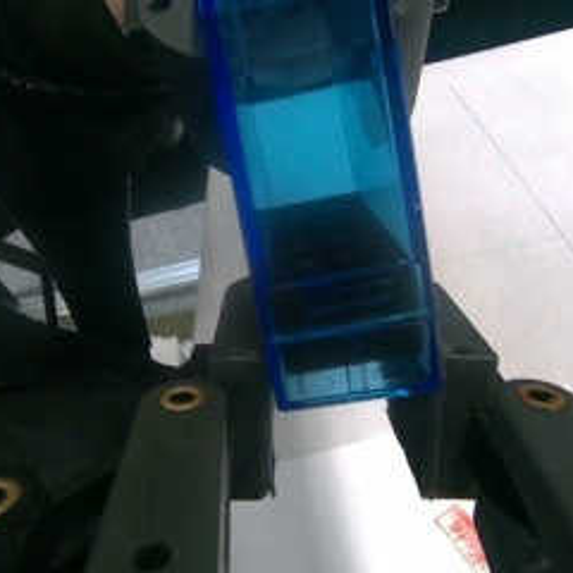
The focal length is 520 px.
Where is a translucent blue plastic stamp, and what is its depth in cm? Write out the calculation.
Position in the image: (304, 56)
Endpoints: (239, 208), (416, 180)
Size in the image = sqrt((416 - 239)**2 + (208 - 180)**2) = 179 px
Physical size ~ 2.6 cm
Distance = focal length * physical size / size in the image = 520 * 2.6 / 179 = 7.6 cm
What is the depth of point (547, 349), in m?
0.219
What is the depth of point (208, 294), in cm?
29.5
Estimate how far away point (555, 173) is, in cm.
30.2
